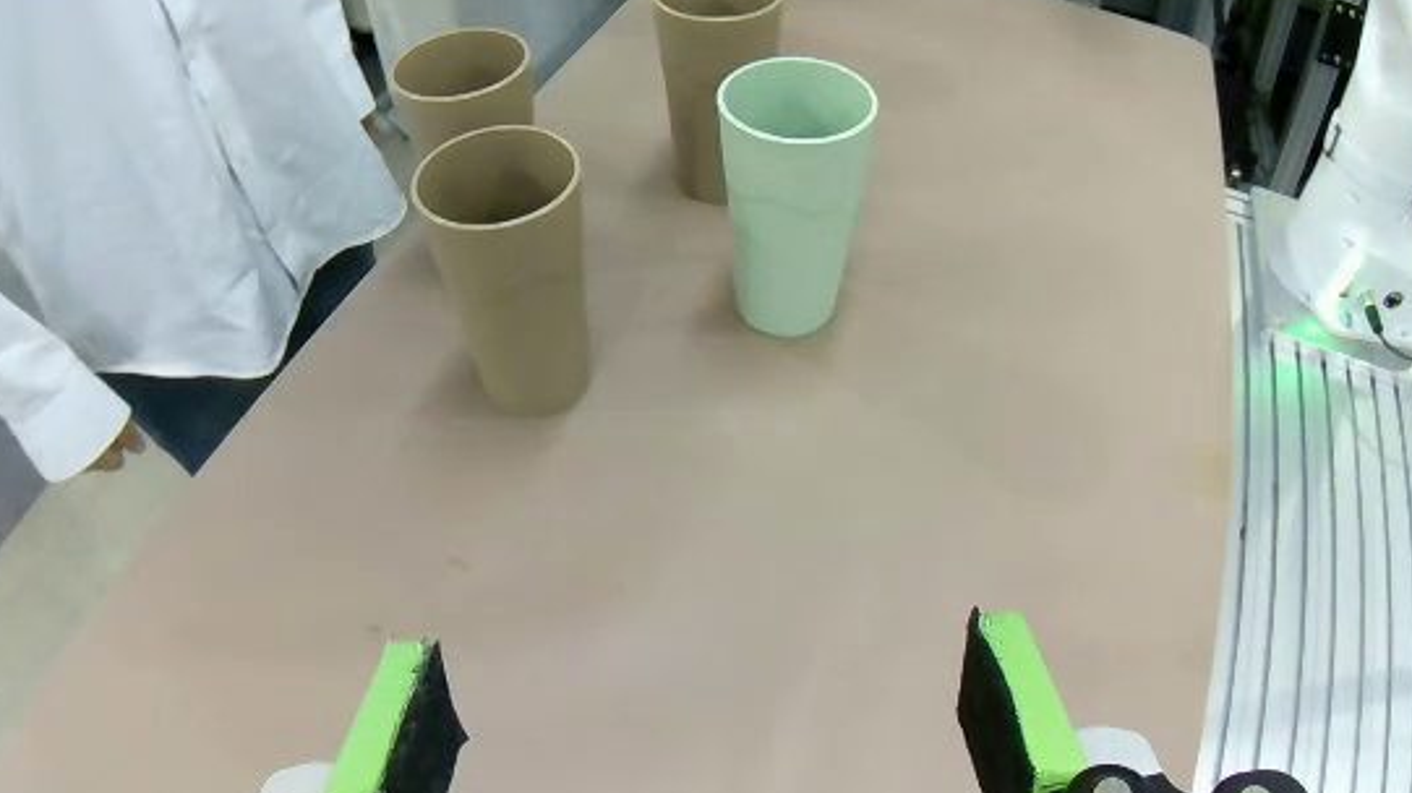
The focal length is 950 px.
Tell me how wide the mint cup near 802,189 is.
A) 3 inches
B) 2 inches
C) 6 inches
D) 12 inches
Answer: A) 3 inches
width of the grey-brown cup near 494,194?
A) 2 inches
B) 3 inches
C) 5 inches
D) 1 inch
Answer: B) 3 inches
wondering how long the mint cup near 802,189 is
A) 3 inches
B) 4 inches
C) 11 inches
D) 7 inches
Answer: D) 7 inches
What does the grey-brown cup near 494,194 measure lengthwise?
A) 14 inches
B) 7 inches
Answer: B) 7 inches
distance camera the grey-brown cup near 494,194
A) 13 inches
B) 21 inches
C) 32 inches
D) 49 inches
Answer: B) 21 inches
